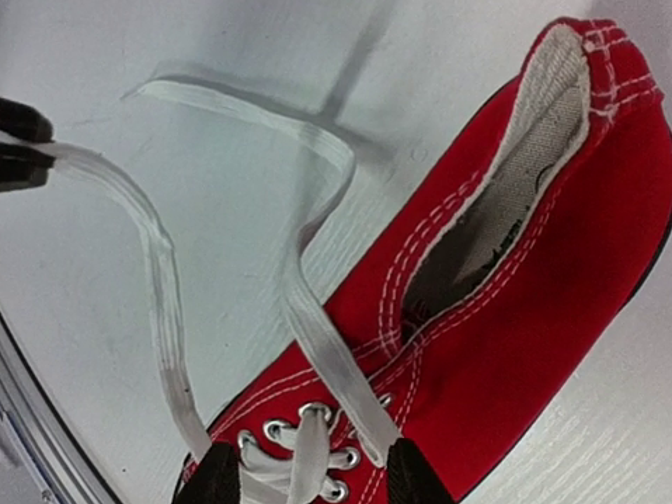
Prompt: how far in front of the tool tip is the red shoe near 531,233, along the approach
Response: 2.5 centimeters forward.

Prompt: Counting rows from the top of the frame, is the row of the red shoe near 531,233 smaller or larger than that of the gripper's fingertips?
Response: The row number is smaller for the red shoe near 531,233.

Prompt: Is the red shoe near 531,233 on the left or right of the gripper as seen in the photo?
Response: Right, as far as I can tell.

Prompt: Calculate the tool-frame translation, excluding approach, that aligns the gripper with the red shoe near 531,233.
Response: Move the gripper 4.5 centimeters right and 4.0 centimeters up.

